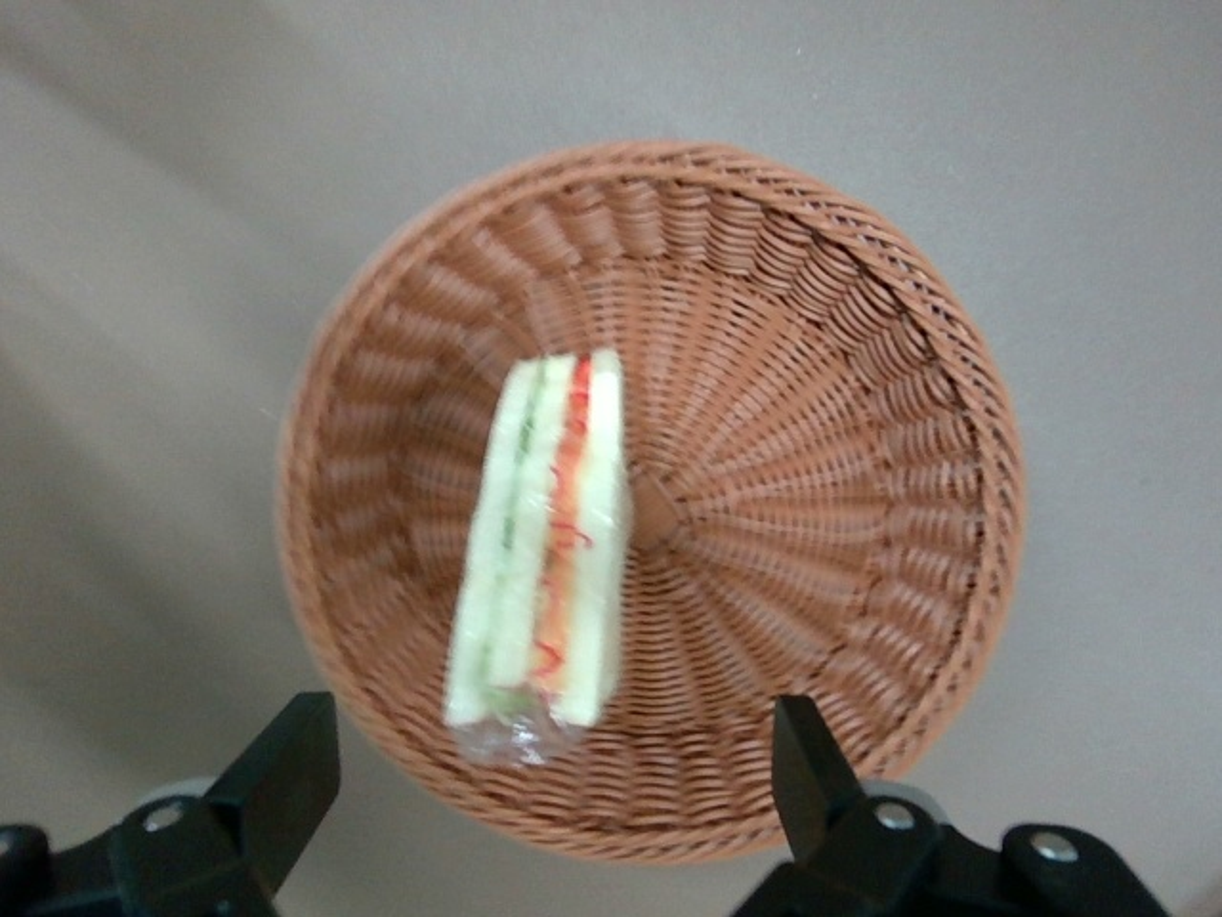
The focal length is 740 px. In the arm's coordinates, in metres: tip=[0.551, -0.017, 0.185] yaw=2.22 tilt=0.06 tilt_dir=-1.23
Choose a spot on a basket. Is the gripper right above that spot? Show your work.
Basket: pixel (860, 575)
Spot straight below the gripper: (592, 586)
Offset right in the image ≈ 0.114 m
Offset up in the image ≈ -0.022 m
Image right, in the arm's axes = (cos(yaw), sin(yaw)) = (cos(2.22), sin(2.22)) = (-0.605, 0.797)
Image up, in the arm's axes = (-sin(yaw), cos(yaw)) = (-0.797, -0.605)
Move = offset right × image right + offset up × image up = 0.114 × (-0.605, 0.797) + (-0.022) × (-0.797, -0.605) = (-0.051, 0.104) m
New position = tip + move = (0.551, -0.017) + (-0.051, 0.104) = (0.500, 0.087) m
Distance to move = √((-0.051)² + 0.104²) = 0.116 m
Lined up (within 0.02 m)? 0.116 ≥ 0.02, so no
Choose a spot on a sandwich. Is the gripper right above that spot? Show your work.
Sandwich: pixel (541, 556)
Spot straight below the gripper: (592, 586)
Offset right in the image ≈ -0.018 m
Offset up in the image ≈ 0.008 m
Image right, in the arm's axes = (cos(yaw), sin(yaw)) = (cos(2.22), sin(2.22)) = (-0.605, 0.797)
Image up, in the arm's axes = (-sin(yaw), cos(yaw)) = (-0.797, -0.605)
Move = offset right × image right + offset up × image up = -0.018 × (-0.605, 0.797) + 0.008 × (-0.797, -0.605) = (0.005, -0.019) m
New position = tip + move = (0.551, -0.017) + (0.005, -0.019) = (0.556, -0.036) m
Distance to move = √(0.005² + (-0.019)²) = 0.01965 m
Lined up (within 0.02 m)? 0.01965 < 0.02, so yes
